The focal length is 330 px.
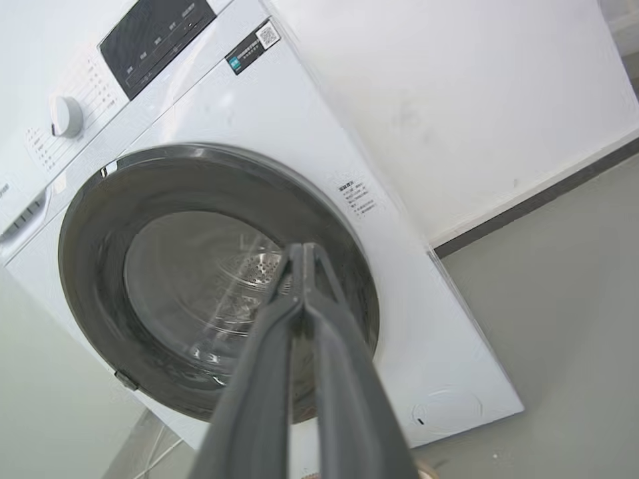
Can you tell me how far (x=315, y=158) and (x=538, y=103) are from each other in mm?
805

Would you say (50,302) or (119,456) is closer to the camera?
(50,302)

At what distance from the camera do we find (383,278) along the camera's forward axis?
1.544 ft

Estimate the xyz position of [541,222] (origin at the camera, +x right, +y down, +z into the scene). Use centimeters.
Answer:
(61.8, -4.8, 95.2)

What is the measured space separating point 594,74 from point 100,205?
1.158 m

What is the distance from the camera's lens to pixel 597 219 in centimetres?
83.6

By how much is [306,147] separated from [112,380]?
135.9 cm

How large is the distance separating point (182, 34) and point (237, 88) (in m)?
0.089

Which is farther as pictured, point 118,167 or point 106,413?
point 106,413

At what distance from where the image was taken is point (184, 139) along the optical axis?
1.356 feet

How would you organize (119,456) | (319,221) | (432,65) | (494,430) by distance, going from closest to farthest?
(319,221) < (494,430) < (432,65) < (119,456)

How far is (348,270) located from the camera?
41.4cm

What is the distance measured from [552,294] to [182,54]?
2.754 feet

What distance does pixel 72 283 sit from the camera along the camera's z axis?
480 mm

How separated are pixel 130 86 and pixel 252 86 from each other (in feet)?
0.529

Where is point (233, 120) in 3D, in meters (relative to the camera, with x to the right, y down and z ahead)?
(-0.108, -0.148, 0.398)

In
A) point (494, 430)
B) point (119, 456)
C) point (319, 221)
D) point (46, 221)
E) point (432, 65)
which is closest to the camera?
point (319, 221)

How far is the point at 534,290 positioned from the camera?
0.784 meters

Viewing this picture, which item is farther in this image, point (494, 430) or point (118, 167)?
point (494, 430)

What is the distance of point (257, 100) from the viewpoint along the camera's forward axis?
0.388 meters

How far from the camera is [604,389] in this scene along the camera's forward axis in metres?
0.544

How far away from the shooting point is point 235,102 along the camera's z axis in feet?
1.281

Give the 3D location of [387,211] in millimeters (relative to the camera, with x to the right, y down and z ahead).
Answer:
(85, -36, 430)
